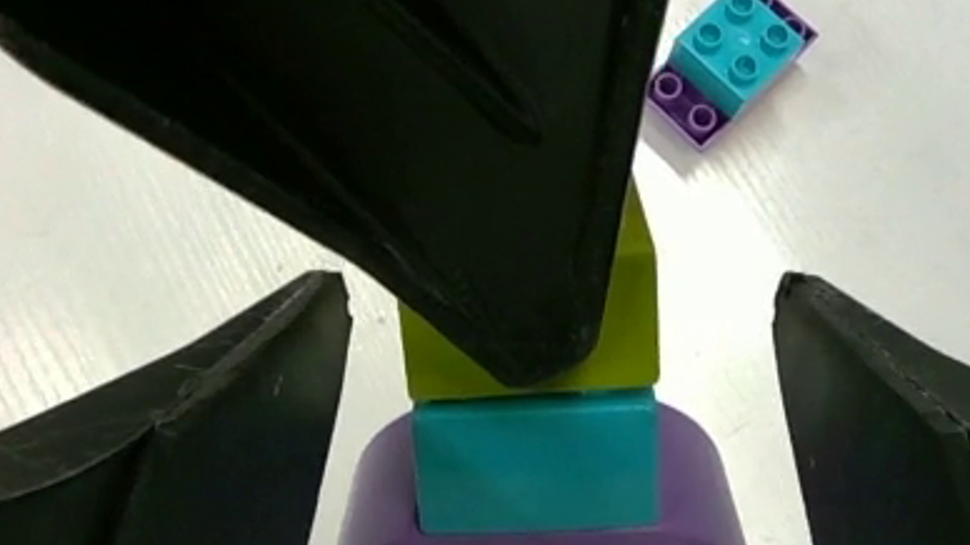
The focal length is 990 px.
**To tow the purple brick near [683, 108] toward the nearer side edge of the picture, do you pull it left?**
no

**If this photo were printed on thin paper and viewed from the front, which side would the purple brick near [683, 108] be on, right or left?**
right

